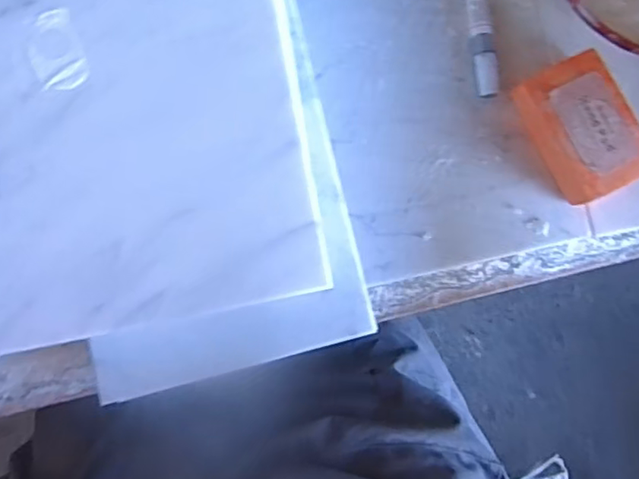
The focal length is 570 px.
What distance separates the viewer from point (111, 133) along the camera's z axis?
262 millimetres

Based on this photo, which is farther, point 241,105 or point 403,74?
point 403,74

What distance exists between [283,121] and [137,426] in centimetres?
29.7

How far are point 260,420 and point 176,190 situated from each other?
0.850 feet

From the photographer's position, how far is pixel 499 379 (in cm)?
123.3

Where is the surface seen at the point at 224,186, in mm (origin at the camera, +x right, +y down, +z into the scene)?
(-43, -25, 263)

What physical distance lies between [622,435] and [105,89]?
1.189 m

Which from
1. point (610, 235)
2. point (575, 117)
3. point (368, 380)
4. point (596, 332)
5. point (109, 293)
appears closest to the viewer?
point (109, 293)

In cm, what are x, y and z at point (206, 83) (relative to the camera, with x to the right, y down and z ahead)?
(-5.3, -7.4, 26.4)

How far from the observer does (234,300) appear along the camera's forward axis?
26.5 cm

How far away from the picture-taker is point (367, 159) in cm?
39.7

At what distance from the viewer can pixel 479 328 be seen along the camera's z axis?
1.240 m

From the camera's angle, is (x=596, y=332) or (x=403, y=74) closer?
(x=403, y=74)

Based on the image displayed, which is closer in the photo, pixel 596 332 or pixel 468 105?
pixel 468 105

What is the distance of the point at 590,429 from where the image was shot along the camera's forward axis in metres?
1.166

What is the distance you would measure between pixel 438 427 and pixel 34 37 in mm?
393

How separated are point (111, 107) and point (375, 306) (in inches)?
8.80

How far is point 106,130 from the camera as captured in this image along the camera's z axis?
0.858 feet

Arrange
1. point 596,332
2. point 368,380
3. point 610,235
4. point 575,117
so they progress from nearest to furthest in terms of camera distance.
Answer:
point 575,117 → point 610,235 → point 368,380 → point 596,332

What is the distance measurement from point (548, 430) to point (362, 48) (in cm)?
103.5

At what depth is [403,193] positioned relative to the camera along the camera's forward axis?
40.0 cm

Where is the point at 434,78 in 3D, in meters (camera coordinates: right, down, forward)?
(0.083, -0.115, 0.397)

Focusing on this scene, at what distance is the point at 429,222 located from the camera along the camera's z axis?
40.1cm
